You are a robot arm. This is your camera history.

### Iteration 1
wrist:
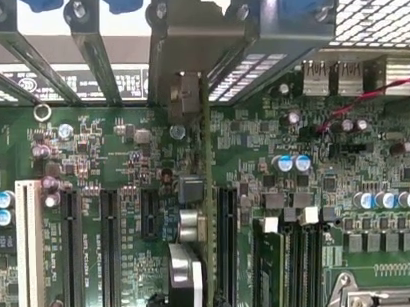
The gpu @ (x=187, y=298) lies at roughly one hundred thirty millimetres from the camera.
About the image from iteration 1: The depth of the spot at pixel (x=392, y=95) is two hundred millimetres.
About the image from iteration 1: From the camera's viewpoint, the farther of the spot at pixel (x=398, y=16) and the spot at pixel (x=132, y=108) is the spot at pixel (x=132, y=108).

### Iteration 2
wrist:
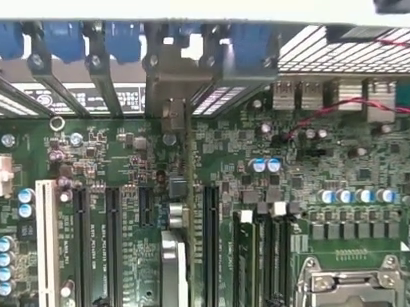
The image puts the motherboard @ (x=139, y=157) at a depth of two hundred forty-nine millimetres.

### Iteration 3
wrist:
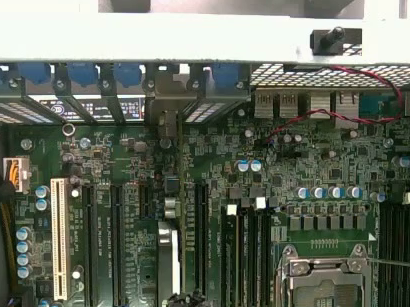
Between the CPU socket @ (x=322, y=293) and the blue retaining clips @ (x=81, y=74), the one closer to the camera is the blue retaining clips.
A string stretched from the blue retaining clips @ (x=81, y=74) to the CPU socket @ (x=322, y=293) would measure two hundred forty-two millimetres.
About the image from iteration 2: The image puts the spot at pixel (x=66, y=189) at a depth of two hundred thirty-six millimetres.
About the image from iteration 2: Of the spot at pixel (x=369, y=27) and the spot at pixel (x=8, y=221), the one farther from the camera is the spot at pixel (x=8, y=221).
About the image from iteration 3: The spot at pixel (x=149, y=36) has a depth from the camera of one hundred forty millimetres.
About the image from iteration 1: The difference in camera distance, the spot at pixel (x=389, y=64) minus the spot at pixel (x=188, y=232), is forty-six millimetres.
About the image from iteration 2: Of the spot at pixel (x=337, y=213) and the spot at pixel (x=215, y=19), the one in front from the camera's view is the spot at pixel (x=215, y=19).
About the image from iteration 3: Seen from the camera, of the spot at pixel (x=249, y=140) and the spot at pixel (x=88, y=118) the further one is the spot at pixel (x=249, y=140).
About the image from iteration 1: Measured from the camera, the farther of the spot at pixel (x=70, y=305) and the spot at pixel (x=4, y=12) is the spot at pixel (x=70, y=305).
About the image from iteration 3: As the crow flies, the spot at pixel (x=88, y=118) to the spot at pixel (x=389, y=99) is two hundred twenty-two millimetres.
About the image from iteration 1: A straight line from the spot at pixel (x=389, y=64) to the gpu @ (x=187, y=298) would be one hundred forty-seven millimetres long.
